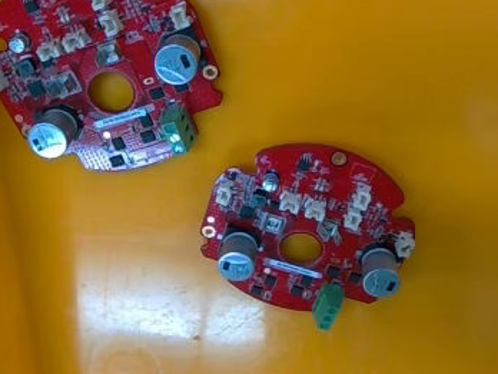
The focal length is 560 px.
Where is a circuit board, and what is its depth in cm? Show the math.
Position in the image: (56, 32)
Edges: (3, 49), (212, 81)
Span in pixels = √((212 − 3)² + (81 − 49)²) = 211 px
Physical span ≈ 8.6 cm
Distance = focal length × physical span ÷ span in pixels = 560 × 8.6 ÷ 211 = 22.8 cm
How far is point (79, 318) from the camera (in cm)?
28.2
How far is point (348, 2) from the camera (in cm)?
22.5
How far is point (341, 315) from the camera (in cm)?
27.6
